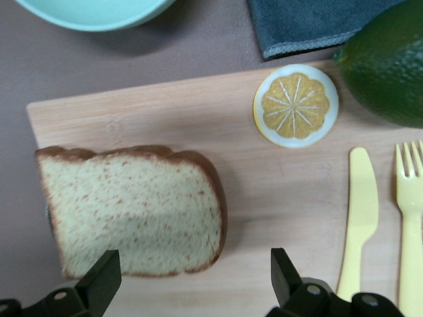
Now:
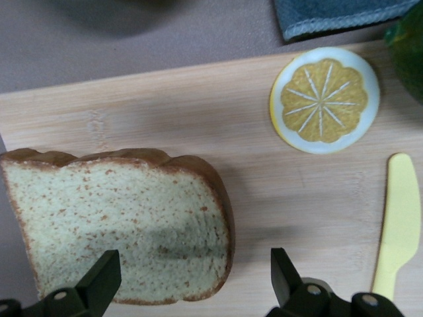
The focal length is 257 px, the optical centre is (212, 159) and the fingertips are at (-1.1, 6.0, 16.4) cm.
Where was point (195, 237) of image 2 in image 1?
[194, 217]
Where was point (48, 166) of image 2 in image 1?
[76, 159]
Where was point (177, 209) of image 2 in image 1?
[179, 193]
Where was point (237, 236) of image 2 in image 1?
[229, 216]
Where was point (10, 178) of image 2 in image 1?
[44, 170]
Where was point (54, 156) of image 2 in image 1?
[79, 151]
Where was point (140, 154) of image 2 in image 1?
[150, 149]
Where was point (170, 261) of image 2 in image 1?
[174, 238]
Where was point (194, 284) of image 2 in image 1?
[194, 257]
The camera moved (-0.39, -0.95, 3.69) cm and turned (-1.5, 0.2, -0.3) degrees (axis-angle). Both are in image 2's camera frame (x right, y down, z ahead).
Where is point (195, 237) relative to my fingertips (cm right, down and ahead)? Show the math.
In image 1: (194, 217)
Lens distortion: small
Corrected for the turn = (194, 217) rotated by (1.5, -0.2, 0.3) degrees = (193, 210)
Shift in y = 210 - 237 = -27 px
Pixels from centre = 210 - 159 = 51 px
Depth = (focal length · move down - pixels from centre · move ahead) / shift = (257 · (-0.95) - 51 · 3.69) / (-27) = (-244.15 - 188.19) / (-27) = -432.34 / (-27) = 16.0 cm
Right of the camera = (x - centre x) · depth / focal length = (195 - 212) · 16.0 / 257 = -1.1 cm
Down from the camera = (y - centre y) · depth / focal length = (237 - 159) · 16.0 / 257 = 4.9 cm
Offset = (right, down, depth) - fingertips = (-1.1, 4.9, 16.0) - (-1.1, 6.0, 16.4) = (0.0, -1.1, -0.4) cm
Is that point where the fingertips would close? maybe
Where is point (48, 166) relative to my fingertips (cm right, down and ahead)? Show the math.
In image 1: (76, 159)
Lens distortion: small
Corrected for the turn = (76, 159) rotated by (1.5, -0.2, 0.3) degrees = (75, 152)
Shift in x = 75 - 48 = 27 px
Pixels from centre = 75 - 212 = -137 px
Depth = (focal length · move right - pixels from centre · move ahead) / shift = (257 · (-0.39) - (-137) · 3.69) / 27 = (-100.23 - (-505.53)) / 27 = 405.3 / 27 = 15.0 cm
Right of the camera = (x - centre x) · depth / focal length = (48 - 212) · 15.0 / 257 = -9.6 cm
Down from the camera = (y - centre y) · depth / focal length = (166 - 159) · 15.0 / 257 = 0.4 cm
Offset = (right, down, depth) - fingertips = (-9.6, 0.4, 15.0) - (-1.1, 6.0, 16.4) = (-8.5, -5.6, -1.4) cm
Is that point where the fingertips would close? no
